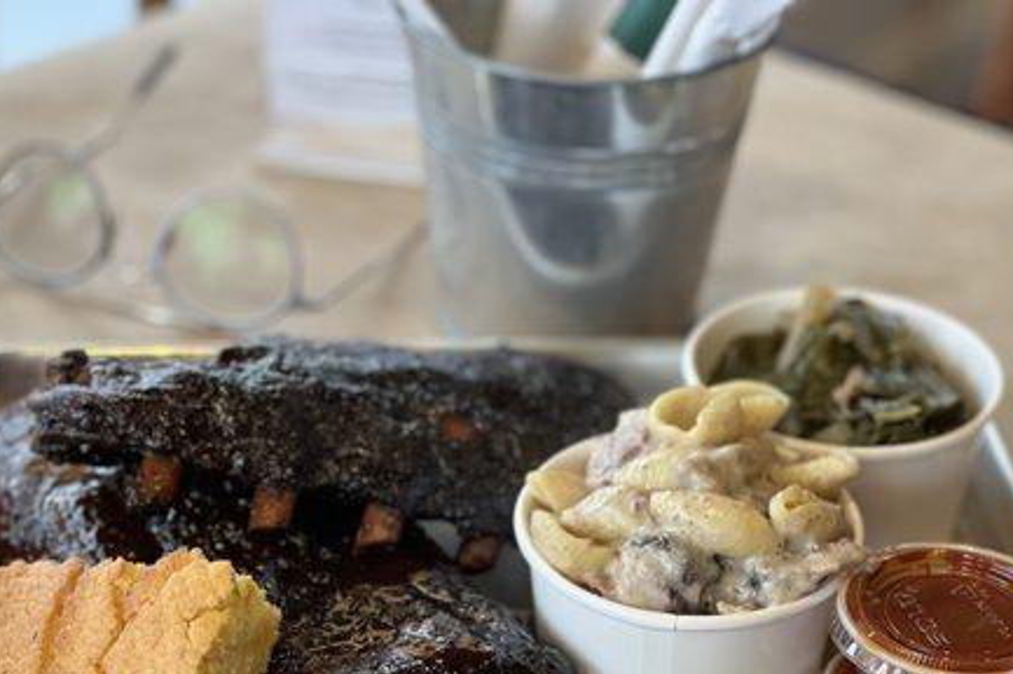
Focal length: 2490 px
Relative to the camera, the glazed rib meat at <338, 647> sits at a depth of seventy centimetres.
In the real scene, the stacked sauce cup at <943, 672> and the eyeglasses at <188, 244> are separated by forty centimetres, point to point.
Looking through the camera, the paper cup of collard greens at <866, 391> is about seventy-nine centimetres away.
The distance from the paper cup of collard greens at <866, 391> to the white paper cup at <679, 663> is fourteen centimetres.
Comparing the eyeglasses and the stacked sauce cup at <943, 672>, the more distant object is the eyeglasses.
